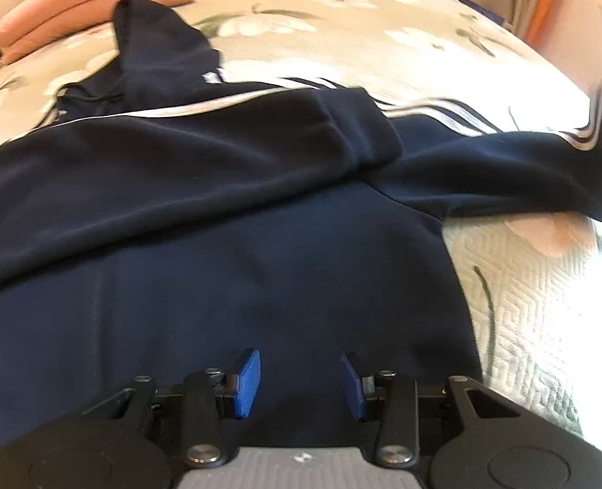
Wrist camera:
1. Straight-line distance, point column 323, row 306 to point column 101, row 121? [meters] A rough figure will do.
0.26
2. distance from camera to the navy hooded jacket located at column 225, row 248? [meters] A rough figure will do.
0.21
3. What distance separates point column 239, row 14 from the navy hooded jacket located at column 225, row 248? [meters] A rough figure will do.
0.60
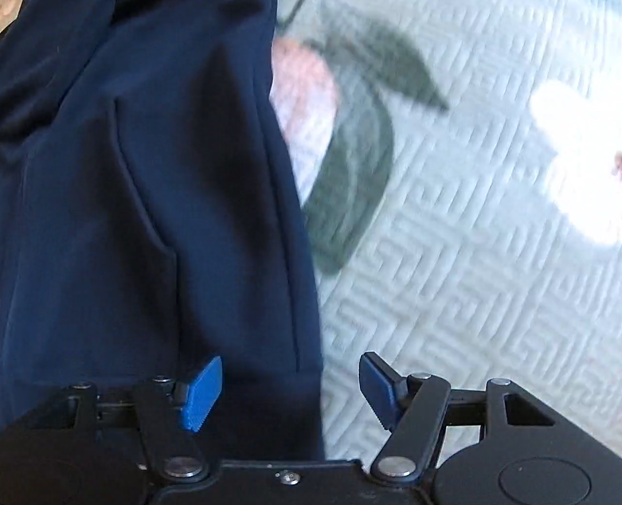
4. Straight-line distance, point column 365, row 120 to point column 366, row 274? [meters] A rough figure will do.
0.08
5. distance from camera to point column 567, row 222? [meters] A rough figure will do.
0.14
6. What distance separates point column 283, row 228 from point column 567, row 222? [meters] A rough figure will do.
0.14
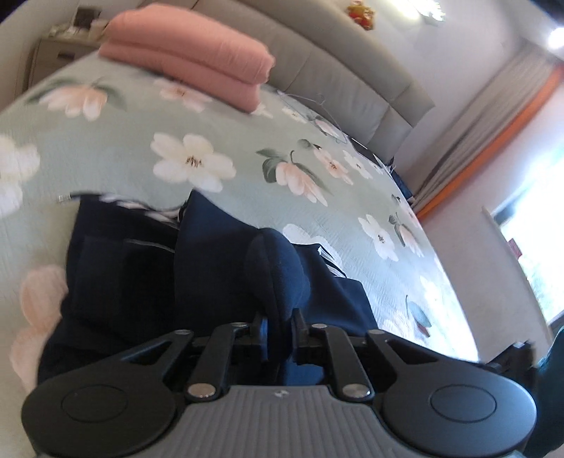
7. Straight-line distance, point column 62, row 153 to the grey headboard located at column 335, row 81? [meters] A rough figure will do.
1.39
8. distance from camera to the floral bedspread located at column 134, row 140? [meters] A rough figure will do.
0.42
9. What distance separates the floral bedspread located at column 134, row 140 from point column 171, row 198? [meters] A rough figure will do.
0.16
